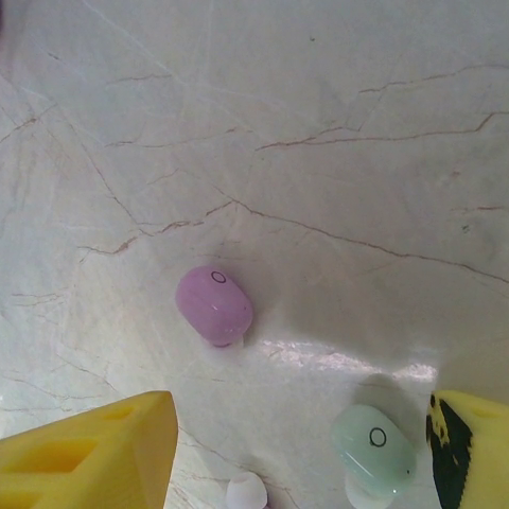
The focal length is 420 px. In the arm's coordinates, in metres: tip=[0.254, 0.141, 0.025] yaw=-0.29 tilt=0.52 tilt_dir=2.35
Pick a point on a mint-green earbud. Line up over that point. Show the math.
Mint-green earbud: pixel (375, 453)
Where the gripper would land: (329, 379)
Error right in the picture ≈ 0.016 m
Error up in the picture ≈ -0.010 m
Picture right, in the arm's axes = (cos(yaw), sin(yaw)) = (cos(-0.29), sin(-0.29)) = (0.958, -0.286)
Picture up, in the arm's axes = (-sin(yaw), cos(yaw)) = (0.286, 0.958)
Move = error right × picture right + error up × picture up = 0.016 × (0.958, -0.286) + (-0.010) × (0.286, 0.958) = (0.012, -0.014) m
Target = tip + move = (0.254, 0.141) + (0.012, -0.014) = (0.266, 0.127) m
Distance to move = √(0.012² + (-0.014)²) = 0.018 m
Lined up to begin with (within 0.02 m)? 0.018 < 0.02, so yes
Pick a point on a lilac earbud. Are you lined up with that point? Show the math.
Lilac earbud: pixel (212, 302)
Where the gripper would land: (329, 379)
Error right in the picture ≈ -0.026 m
Error up in the picture ≈ 0.021 m
Picture right, in the arm's axes = (cos(yaw), sin(yaw)) = (cos(-0.29), sin(-0.29)) = (0.958, -0.286)
Picture up, in the arm's axes = (-sin(yaw), cos(yaw)) = (0.286, 0.958)
Move = error right × picture right + error up × picture up = -0.026 × (0.958, -0.286) + 0.021 × (0.286, 0.958) = (-0.019, 0.028) m
Target = tip + move = (0.254, 0.141) + (-0.019, 0.028) = (0.235, 0.169) m
Distance to move = √((-0.019)² + 0.028²) = 0.034 m
Lined up (within 0.02 m)? 0.034 ≥ 0.02, so no
